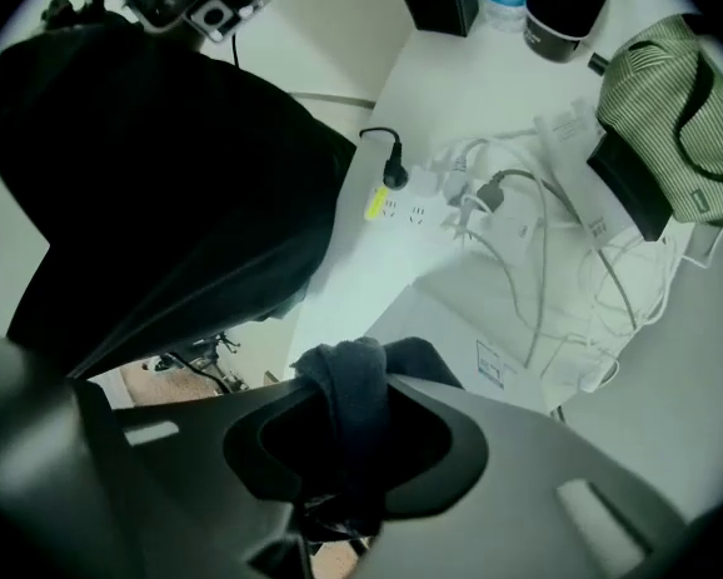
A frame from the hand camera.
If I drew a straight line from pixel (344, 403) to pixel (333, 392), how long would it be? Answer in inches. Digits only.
0.3

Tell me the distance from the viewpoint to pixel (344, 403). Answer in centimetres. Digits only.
7.5

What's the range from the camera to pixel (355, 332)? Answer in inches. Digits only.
14.8

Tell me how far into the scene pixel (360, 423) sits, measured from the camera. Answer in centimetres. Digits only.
7.4

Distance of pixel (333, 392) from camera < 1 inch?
no

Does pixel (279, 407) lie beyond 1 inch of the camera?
yes

